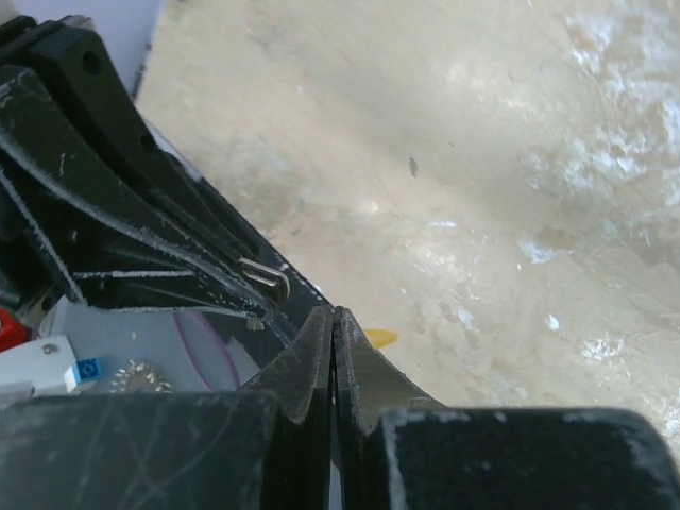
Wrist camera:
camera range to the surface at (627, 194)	266mm
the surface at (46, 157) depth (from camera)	139mm
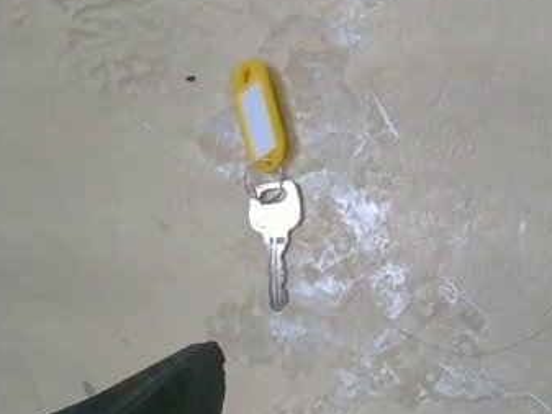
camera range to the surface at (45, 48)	397mm
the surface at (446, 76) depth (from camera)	262mm
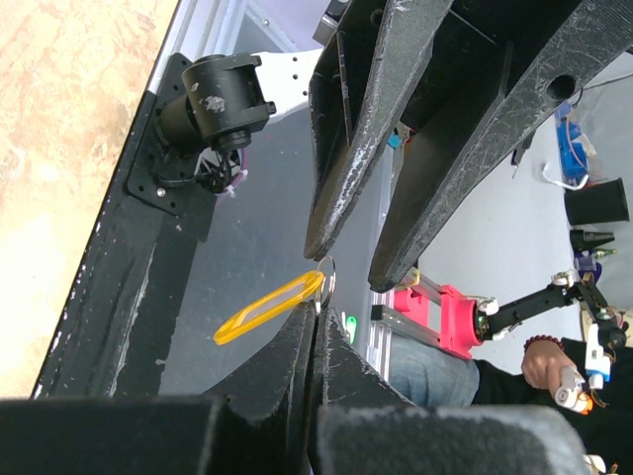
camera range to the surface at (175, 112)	468mm
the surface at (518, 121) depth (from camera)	121mm
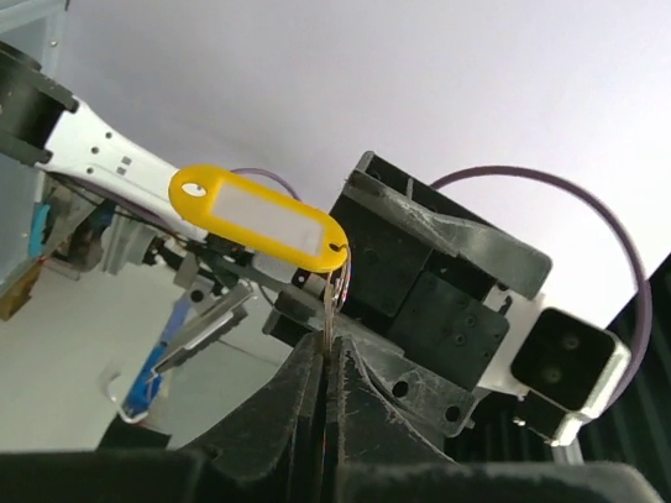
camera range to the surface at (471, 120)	691mm
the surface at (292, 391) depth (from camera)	96mm
